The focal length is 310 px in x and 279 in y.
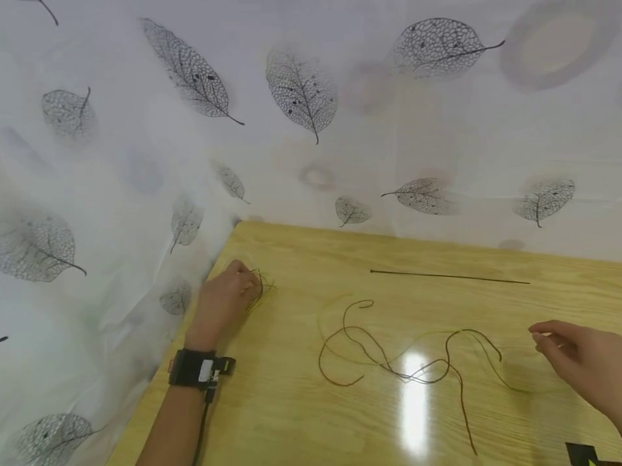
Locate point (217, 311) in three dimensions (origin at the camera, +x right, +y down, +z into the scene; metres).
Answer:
(-0.149, 0.139, 0.495)

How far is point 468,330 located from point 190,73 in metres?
0.627

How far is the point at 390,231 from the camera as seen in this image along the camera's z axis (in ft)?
2.153

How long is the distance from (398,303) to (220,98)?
0.490 meters

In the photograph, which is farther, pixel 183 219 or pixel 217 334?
pixel 183 219

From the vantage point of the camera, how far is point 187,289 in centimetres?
60.0

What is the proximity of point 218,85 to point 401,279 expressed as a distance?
1.601 ft

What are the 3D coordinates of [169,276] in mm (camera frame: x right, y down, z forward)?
(-247, 85, 546)

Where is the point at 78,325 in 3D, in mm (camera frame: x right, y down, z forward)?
(-297, 131, 404)

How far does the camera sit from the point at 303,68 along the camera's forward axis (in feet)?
1.286

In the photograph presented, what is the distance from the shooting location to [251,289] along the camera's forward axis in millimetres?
591

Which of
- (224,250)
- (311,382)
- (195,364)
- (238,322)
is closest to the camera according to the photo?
(195,364)

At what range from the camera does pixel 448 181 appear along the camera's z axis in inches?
19.55

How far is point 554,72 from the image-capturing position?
331 mm

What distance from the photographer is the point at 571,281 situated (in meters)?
0.550

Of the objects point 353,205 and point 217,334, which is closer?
point 217,334

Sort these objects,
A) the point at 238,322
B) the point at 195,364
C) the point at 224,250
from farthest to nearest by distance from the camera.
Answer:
the point at 224,250, the point at 238,322, the point at 195,364

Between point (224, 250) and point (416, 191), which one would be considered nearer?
point (416, 191)

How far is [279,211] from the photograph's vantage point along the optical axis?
0.697 m

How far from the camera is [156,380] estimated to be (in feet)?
1.813

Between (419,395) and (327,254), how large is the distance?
330mm

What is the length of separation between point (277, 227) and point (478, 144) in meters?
0.457

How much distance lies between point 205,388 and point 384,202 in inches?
17.72
